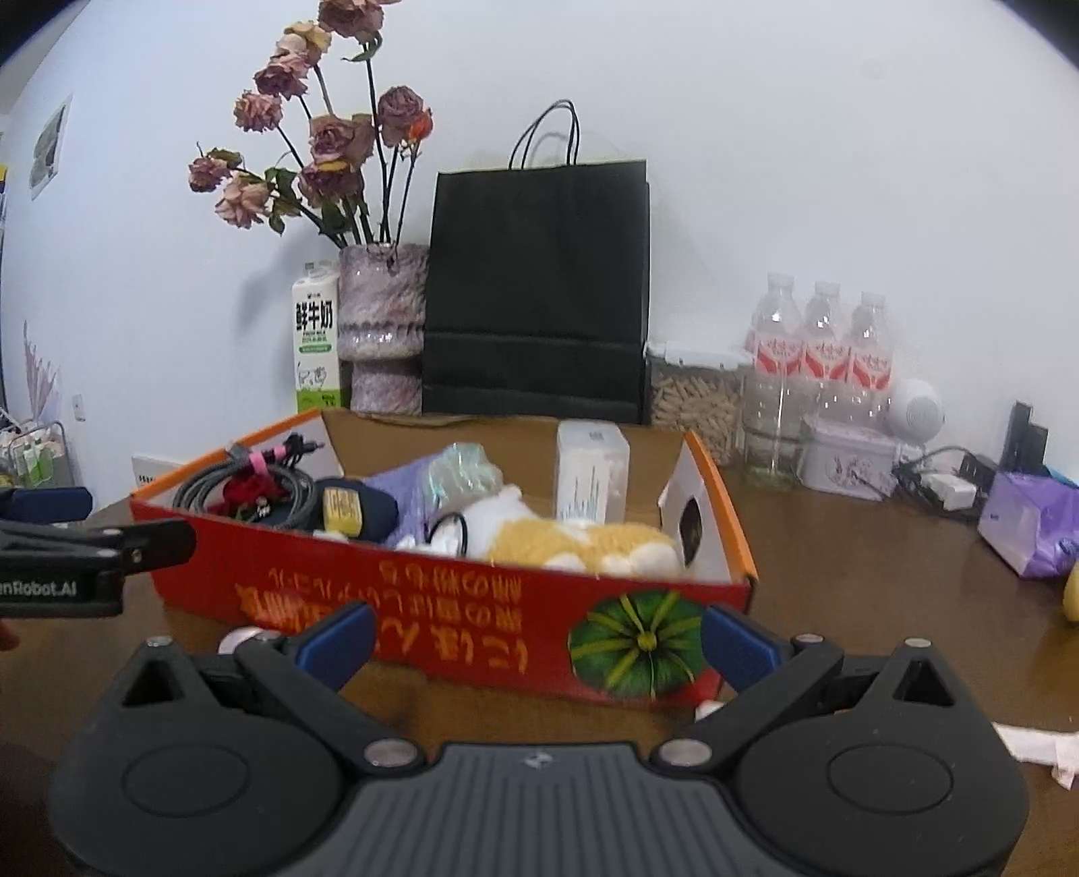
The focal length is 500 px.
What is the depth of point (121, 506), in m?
0.374
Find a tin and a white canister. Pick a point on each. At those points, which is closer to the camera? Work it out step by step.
Tin: at (846, 459), depth ≈ 45.7 cm
White canister: at (592, 465), depth ≈ 28.6 cm
Depths: 28.6 < 45.7
Closer: white canister
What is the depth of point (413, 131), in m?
0.387
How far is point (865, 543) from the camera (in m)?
0.360
